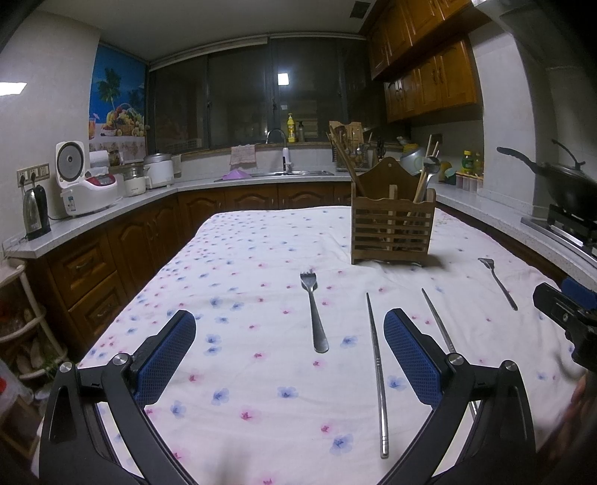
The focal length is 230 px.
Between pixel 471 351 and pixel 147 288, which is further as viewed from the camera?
pixel 147 288

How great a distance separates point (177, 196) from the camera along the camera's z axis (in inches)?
57.27

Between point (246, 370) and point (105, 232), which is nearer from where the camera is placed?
point (246, 370)

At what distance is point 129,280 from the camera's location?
0.955 m

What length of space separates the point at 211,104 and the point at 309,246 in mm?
2107

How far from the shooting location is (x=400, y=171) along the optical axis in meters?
0.374

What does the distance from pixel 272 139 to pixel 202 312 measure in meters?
1.829

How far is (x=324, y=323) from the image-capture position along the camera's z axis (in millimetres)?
252

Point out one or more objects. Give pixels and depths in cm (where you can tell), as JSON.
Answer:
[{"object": "rice cooker", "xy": [84, 183]}, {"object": "U-shaped counter", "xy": [111, 208]}, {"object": "sink", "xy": [276, 173]}, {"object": "metal fork", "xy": [314, 311], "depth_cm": 27.4}, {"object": "wok", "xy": [571, 184]}, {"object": "table", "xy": [243, 261], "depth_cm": 41.0}]

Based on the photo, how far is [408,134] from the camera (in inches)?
71.93

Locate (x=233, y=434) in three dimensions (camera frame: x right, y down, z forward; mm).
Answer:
(-41, 143, 127)

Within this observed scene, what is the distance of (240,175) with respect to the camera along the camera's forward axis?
1.573 m

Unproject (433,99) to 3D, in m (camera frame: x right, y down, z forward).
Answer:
(0.887, -0.887, 0.975)

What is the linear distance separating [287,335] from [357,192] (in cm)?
25.8

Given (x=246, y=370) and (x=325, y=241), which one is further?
(x=325, y=241)

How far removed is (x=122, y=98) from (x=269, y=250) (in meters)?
2.206

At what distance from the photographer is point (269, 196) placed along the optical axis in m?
1.440

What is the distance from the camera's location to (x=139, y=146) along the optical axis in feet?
5.888
